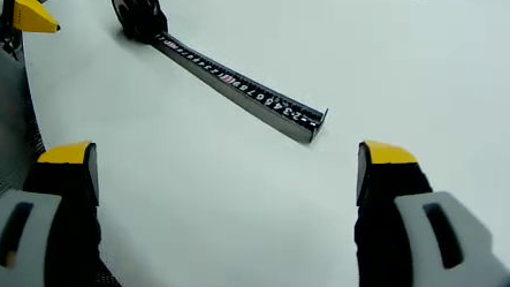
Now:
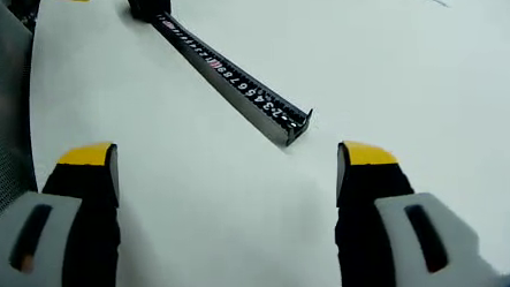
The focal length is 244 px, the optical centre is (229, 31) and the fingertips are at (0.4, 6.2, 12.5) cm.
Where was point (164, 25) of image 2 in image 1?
[165, 45]
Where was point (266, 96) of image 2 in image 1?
[283, 102]
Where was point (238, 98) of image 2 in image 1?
[258, 108]
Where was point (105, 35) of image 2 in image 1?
[102, 58]
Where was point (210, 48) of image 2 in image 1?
[219, 65]
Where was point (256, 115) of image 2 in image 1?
[276, 120]
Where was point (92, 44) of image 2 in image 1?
[90, 69]
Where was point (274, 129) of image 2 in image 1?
[296, 130]
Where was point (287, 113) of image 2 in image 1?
[306, 115]
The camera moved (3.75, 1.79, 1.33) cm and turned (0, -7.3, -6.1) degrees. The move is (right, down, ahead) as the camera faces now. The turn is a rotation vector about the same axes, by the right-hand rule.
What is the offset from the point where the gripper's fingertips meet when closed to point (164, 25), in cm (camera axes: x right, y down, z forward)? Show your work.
Match in image 1: (165, 45)
Lens distortion: small
Without the rotation = (165, 45) rotated by (0, 7.3, 6.1) degrees = (196, 40)
Parallax in x = 196 - 164 = 32 px
Pixels from centre = 196 - 229 = -33 px
Depth = (focal length · move right - pixels from centre · move ahead) / parallax = (244 · 3.75 - (-33) · 1.33) / 32 = (915 - (-43.89)) / 32 = 958.89 / 32 = 30.0 cm
Right of the camera ≈ -8.3 cm
Down from the camera ≈ -0.7 cm
From the fingertips = (right, down, depth) - fingertips = (-8.3, -0.7, 30.0) - (0.4, 6.2, 12.5) = (-8.7, -6.9, 17.5) cm
Would the fingertips close on that exact spot? no
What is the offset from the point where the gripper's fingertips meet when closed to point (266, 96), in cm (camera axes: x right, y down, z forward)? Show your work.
Match in image 1: (283, 102)
Lens distortion: small
Without the rotation = (283, 102) rotated by (0, 7.3, 6.1) degrees = (308, 112)
Parallax in x = 308 - 266 = 42 px
Pixels from centre = 308 - 229 = 79 px
Depth = (focal length · move right - pixels from centre · move ahead) / parallax = (244 · 3.75 - 79 · 1.33) / 42 = (915 - 105.07) / 42 = 809.93 / 42 = 19.3 cm
Right of the camera ≈ 3.0 cm
Down from the camera ≈ 5.3 cm
From the fingertips = (right, down, depth) - fingertips = (3.0, 5.3, 19.3) - (0.4, 6.2, 12.5) = (2.6, -0.9, 6.8) cm
Would the fingertips close on that exact spot? no
